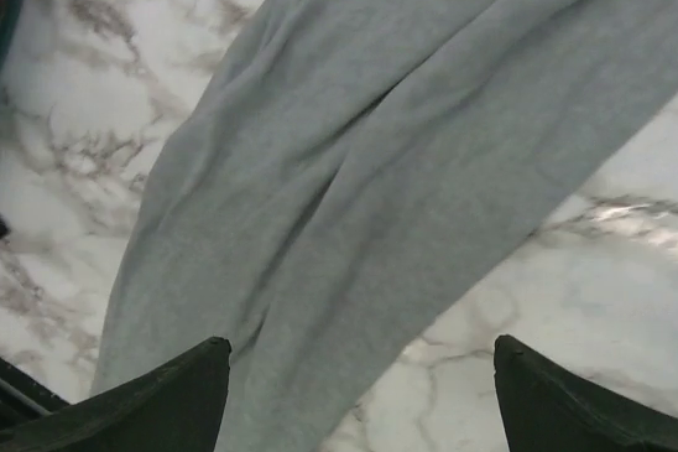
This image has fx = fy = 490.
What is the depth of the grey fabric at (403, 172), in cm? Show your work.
Real span ≈ 22.3 cm
Edges: (253, 18), (493, 265)
Span in pixels = √((493 − 253)² + (265 − 18)²) = 344 px
Depth = focal length × real span / span in pixels = 490 × 22.3 / 344 = 31.8 cm
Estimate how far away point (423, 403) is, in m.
0.305
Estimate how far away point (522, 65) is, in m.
0.266
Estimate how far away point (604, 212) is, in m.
0.262
